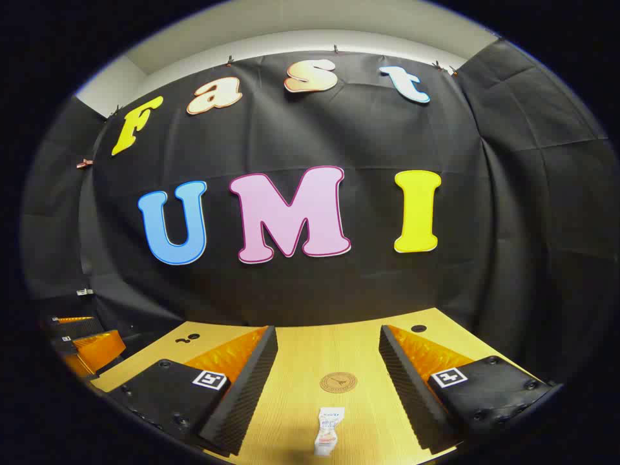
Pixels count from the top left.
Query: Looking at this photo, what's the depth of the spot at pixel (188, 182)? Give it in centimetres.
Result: Estimated at 61.5 centimeters.
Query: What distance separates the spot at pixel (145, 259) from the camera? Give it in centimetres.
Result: 63.0 centimeters or so.
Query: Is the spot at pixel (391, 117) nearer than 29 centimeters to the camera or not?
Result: Nope.
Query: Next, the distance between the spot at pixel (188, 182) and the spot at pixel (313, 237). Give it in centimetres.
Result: Around 48.1 centimeters, point to point.
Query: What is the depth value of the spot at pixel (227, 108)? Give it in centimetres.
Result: Approximately 59.0 centimeters.
